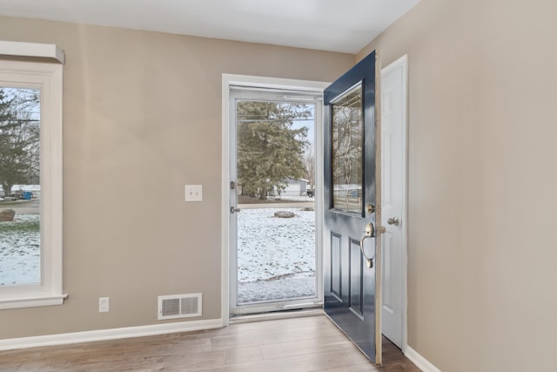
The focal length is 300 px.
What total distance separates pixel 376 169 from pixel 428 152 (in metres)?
0.36

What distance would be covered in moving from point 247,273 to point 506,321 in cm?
210

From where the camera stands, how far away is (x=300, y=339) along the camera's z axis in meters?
2.45

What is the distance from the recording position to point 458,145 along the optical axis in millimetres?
1785

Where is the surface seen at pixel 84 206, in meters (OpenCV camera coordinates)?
(-1.55, 0.17, 2.43)

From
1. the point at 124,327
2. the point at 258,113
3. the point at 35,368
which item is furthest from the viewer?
the point at 258,113

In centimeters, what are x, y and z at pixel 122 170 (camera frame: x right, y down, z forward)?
(-129, -13, 250)

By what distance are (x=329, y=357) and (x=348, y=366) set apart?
0.16 metres

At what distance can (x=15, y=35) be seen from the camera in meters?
2.29

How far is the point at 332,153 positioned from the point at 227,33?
1.38 meters

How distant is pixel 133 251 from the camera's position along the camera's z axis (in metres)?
2.52

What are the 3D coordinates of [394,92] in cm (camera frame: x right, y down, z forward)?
(90, -72, 236)

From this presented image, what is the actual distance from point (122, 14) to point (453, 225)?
2.74 metres

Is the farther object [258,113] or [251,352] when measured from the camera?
[258,113]

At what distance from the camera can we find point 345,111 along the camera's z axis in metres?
2.51

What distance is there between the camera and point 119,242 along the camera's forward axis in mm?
2494

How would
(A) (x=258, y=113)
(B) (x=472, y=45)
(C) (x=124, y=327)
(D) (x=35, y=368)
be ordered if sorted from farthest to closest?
1. (A) (x=258, y=113)
2. (C) (x=124, y=327)
3. (D) (x=35, y=368)
4. (B) (x=472, y=45)

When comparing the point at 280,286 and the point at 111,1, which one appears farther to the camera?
the point at 280,286

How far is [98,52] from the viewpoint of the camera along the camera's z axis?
2441mm

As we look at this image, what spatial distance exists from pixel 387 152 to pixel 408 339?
1411mm

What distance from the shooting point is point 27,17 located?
7.56ft

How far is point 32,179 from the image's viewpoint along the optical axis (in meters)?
2.38

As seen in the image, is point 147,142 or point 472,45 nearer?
point 472,45
